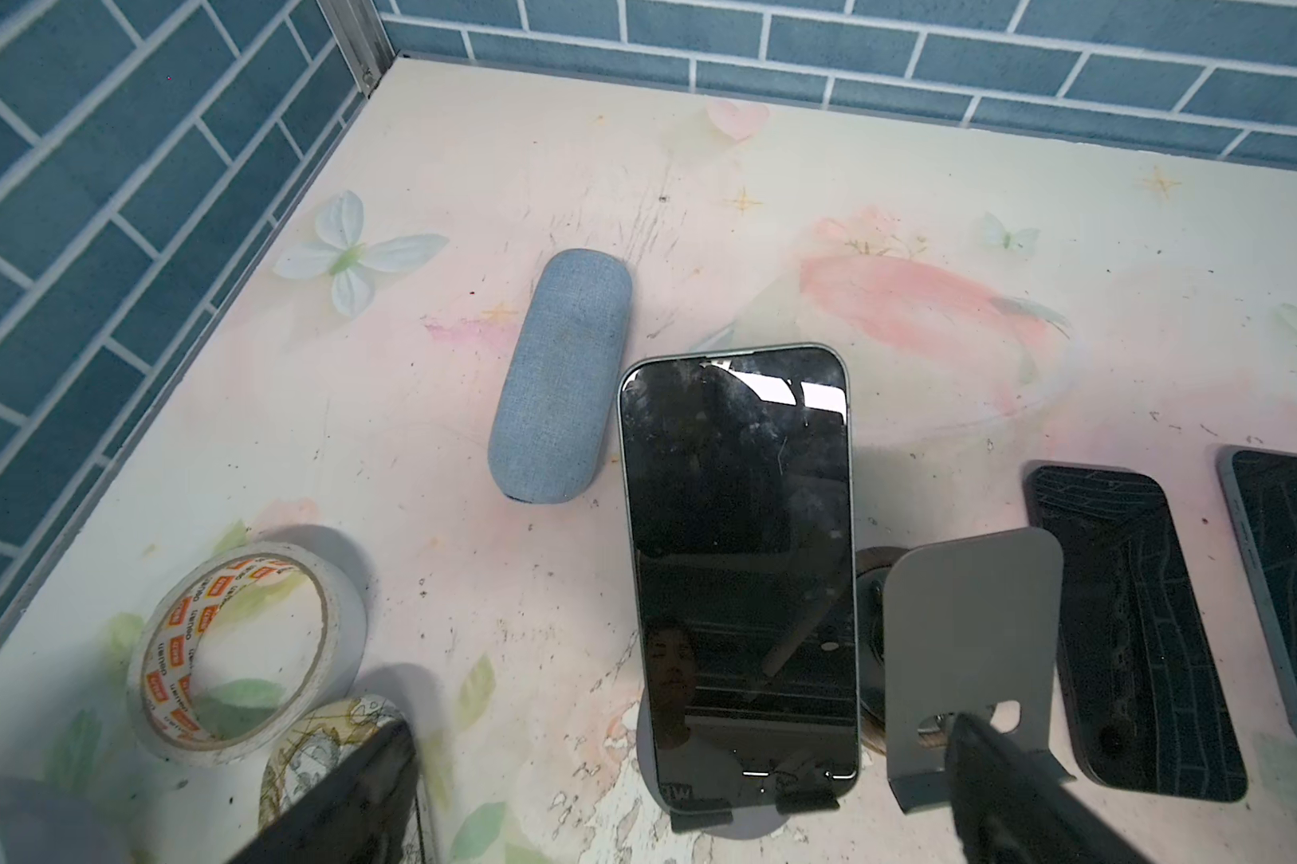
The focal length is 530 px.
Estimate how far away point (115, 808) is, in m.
0.24
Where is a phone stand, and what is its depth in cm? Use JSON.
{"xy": [712, 817], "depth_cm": 18.4}
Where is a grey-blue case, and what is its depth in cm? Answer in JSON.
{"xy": [562, 389], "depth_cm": 30.1}
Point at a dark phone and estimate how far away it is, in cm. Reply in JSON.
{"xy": [739, 571], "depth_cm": 17.1}
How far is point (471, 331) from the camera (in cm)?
35.8
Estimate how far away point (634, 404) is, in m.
0.16
